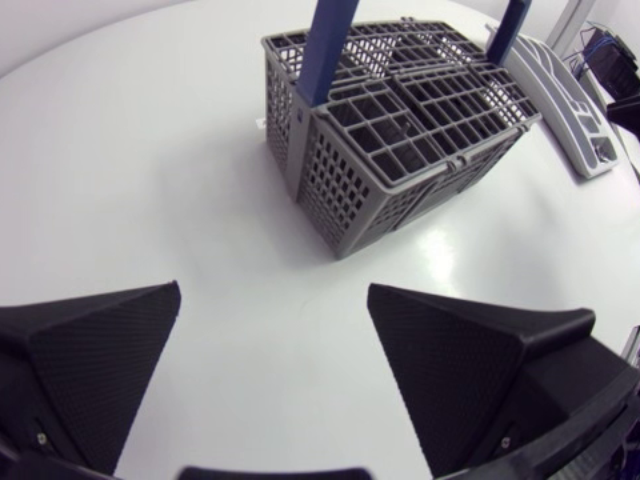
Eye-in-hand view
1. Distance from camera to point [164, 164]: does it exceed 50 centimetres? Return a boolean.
false
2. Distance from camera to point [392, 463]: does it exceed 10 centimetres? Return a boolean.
true
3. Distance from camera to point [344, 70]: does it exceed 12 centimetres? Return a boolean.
true
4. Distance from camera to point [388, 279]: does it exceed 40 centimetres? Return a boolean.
false
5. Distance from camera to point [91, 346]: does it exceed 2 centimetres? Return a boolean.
true
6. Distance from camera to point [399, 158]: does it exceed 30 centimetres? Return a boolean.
false
